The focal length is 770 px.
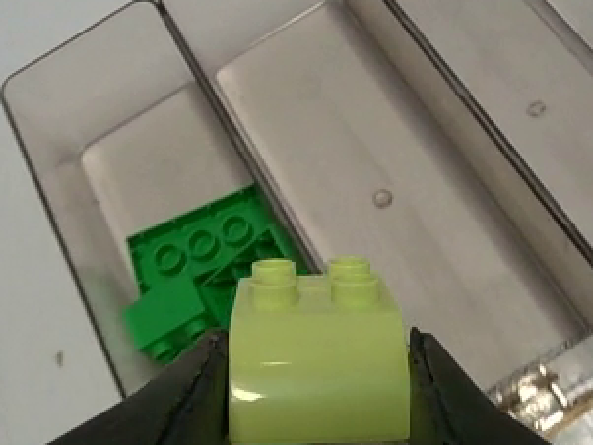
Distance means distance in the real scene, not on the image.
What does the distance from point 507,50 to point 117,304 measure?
20.6cm

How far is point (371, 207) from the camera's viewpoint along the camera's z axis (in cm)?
33.7

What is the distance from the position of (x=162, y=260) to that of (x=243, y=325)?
0.203m

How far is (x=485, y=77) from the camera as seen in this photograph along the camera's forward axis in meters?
0.349

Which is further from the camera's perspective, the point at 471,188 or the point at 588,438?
the point at 471,188

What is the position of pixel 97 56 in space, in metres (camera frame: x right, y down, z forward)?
(-0.087, -0.073, 0.352)

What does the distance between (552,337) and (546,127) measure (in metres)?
0.095

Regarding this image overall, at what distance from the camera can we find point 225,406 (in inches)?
5.13

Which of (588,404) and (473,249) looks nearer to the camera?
(588,404)

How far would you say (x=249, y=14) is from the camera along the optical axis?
1.228 ft

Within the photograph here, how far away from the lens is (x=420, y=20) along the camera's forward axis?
1.221 ft

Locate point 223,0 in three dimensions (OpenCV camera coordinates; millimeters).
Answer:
(-32, -100, 360)

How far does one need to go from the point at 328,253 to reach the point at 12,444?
0.524 ft

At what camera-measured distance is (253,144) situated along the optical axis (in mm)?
364

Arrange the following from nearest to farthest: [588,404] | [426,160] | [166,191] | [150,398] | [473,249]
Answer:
[150,398], [588,404], [473,249], [426,160], [166,191]

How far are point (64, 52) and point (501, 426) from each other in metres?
0.293

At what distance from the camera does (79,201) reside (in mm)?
372

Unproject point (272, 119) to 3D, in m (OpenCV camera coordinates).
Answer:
(-0.010, -0.049, 0.371)

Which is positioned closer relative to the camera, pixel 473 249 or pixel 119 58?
pixel 473 249

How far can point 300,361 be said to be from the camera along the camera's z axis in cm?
13.6

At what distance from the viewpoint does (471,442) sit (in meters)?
0.089

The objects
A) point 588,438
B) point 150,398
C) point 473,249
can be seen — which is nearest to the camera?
point 150,398

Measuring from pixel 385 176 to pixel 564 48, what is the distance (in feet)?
0.329
